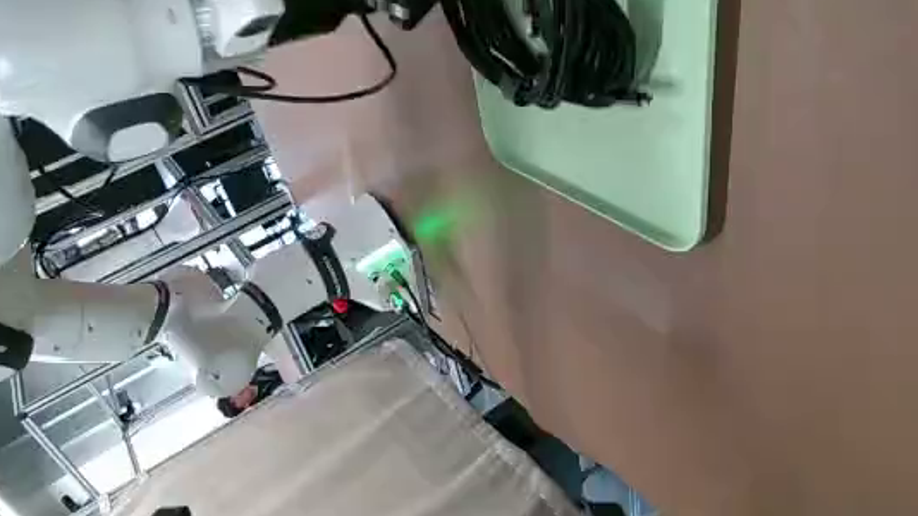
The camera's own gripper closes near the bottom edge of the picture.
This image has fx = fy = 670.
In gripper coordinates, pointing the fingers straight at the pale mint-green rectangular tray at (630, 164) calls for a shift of 16.3 cm to the right and 9.8 cm up.
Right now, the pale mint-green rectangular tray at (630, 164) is 42.6 cm from the gripper tips.
